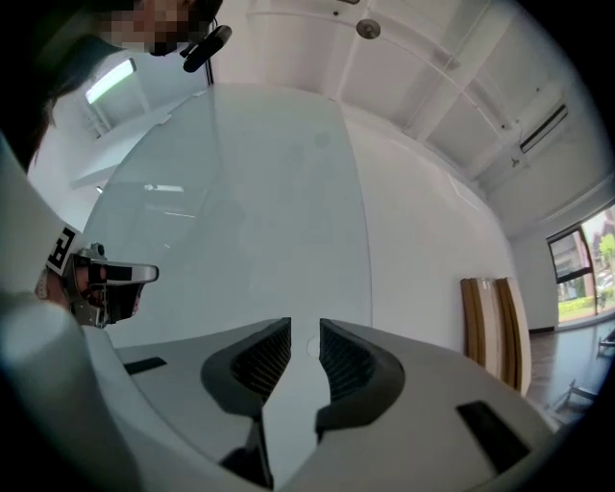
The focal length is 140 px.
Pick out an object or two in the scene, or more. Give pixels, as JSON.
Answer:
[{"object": "glass door", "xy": [258, 202]}]

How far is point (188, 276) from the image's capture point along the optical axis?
0.264m

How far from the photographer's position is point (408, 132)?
159.7 centimetres
